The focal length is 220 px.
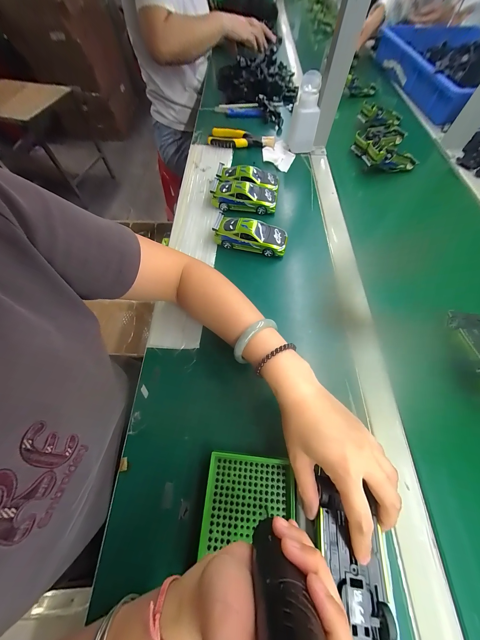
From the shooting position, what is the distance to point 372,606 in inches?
6.74

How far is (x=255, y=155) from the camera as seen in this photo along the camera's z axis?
56.5 centimetres

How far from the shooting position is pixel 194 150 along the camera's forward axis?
1.796 feet

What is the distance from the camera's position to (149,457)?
10.19 inches

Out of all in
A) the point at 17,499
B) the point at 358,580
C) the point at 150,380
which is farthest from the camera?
the point at 150,380

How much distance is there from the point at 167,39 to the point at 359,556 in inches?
42.54

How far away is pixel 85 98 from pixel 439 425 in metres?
2.895

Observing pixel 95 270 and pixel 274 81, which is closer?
pixel 95 270

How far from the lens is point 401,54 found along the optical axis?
701 mm

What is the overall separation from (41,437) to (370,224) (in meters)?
1.141

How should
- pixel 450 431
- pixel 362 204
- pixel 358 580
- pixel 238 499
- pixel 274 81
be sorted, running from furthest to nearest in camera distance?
1. pixel 362 204
2. pixel 274 81
3. pixel 450 431
4. pixel 238 499
5. pixel 358 580

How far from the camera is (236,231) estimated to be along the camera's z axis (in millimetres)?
375

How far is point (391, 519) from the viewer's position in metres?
0.181

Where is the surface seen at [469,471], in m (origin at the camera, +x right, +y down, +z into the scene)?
(0.461, 0.305, 0.439)

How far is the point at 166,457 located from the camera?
260 millimetres

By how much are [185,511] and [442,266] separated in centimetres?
107.9

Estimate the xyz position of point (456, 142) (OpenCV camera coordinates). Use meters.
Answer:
(0.546, -0.448, 0.553)

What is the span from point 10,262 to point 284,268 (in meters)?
0.527

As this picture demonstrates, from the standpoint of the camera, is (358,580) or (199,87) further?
(199,87)

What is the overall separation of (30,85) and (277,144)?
6.388 ft

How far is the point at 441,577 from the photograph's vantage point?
0.708 ft

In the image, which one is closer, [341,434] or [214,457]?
[341,434]

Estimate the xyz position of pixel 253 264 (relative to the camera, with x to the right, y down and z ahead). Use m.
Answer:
(0.039, -0.157, 0.626)
